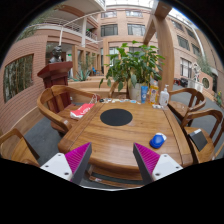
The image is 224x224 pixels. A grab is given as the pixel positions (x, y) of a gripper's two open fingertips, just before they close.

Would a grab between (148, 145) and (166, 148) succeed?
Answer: No

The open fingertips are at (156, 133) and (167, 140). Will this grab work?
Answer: No

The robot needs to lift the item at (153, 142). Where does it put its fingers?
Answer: [[151, 138], [165, 143]]

